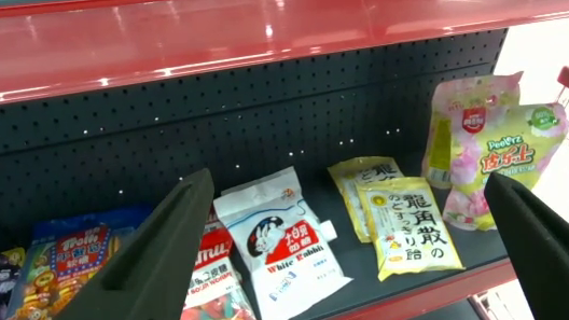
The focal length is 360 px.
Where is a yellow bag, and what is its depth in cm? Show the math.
Pixel: (410, 236)
Edges: (370, 236), (441, 219)
Size in pixels = √((441 − 370)² + (236 − 219)²) = 73 px
Actual size ≈ 12.0 cm
Distance from the camera = focal length × actual size ÷ size in pixels = 360 × 12.0 ÷ 73 = 59.2 cm
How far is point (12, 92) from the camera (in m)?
0.162
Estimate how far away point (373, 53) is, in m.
0.555
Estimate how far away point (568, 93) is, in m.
0.557
